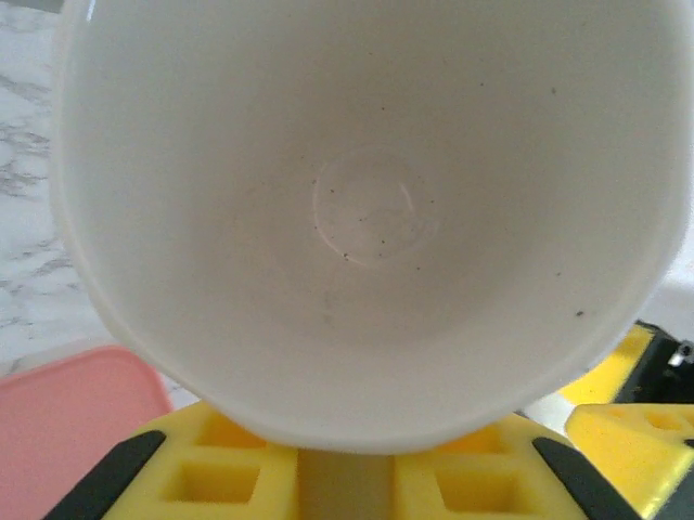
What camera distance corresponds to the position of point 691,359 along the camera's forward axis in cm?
21.7

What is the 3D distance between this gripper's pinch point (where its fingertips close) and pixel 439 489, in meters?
0.04

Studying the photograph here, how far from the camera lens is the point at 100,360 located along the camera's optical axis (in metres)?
0.30

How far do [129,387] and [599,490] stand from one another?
31.9 cm

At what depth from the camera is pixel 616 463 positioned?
0.16 meters

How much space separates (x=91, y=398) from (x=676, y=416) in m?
0.32

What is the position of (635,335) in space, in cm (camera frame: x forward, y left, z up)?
(21.6, -14.9, -4.0)

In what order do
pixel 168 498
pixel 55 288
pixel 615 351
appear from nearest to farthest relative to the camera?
pixel 168 498
pixel 615 351
pixel 55 288

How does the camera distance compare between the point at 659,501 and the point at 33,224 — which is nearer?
the point at 659,501

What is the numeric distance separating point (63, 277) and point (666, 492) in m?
0.36

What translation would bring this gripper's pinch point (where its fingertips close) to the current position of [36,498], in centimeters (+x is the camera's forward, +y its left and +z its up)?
(15.1, 18.2, -11.1)

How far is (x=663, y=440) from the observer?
0.15 meters

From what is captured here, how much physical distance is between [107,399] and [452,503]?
30.1cm

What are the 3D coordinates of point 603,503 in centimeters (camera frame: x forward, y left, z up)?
(5.0, -3.0, -2.9)

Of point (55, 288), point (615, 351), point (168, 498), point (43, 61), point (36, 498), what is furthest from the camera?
point (43, 61)

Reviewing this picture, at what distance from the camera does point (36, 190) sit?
319mm

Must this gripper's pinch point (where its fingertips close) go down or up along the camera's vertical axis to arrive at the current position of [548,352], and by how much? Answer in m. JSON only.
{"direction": "up", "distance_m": 0.018}

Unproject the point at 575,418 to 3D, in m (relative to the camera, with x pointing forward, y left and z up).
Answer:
(0.168, -0.092, -0.064)

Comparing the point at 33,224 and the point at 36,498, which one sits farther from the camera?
the point at 33,224

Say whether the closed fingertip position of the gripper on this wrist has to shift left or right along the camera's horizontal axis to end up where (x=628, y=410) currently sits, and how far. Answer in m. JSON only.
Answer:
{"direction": "right", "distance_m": 0.110}

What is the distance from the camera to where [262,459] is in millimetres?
58

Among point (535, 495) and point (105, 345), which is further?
point (105, 345)

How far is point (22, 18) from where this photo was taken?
0.37 metres

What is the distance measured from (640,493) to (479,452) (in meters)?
0.14

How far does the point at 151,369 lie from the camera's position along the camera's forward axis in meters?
0.31

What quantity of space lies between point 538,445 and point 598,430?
0.422 ft

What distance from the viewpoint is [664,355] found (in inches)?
8.58
